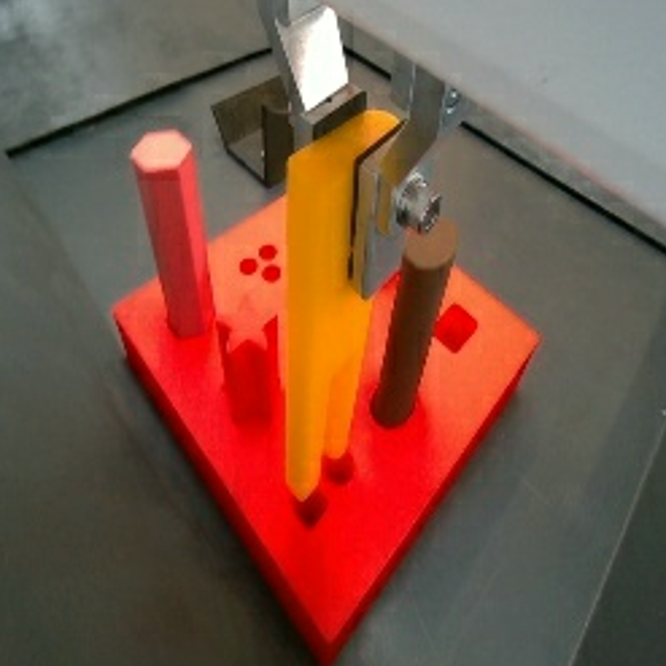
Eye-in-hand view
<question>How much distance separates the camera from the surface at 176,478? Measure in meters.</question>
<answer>0.270 m.</answer>
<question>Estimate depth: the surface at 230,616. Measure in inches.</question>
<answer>8.6 in.</answer>
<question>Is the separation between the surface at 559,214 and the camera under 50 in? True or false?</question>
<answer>True.</answer>
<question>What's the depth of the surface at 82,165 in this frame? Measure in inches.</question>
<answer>19.0 in.</answer>
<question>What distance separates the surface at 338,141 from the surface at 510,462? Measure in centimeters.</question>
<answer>26.6 cm.</answer>
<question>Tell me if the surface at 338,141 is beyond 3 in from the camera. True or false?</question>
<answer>True.</answer>
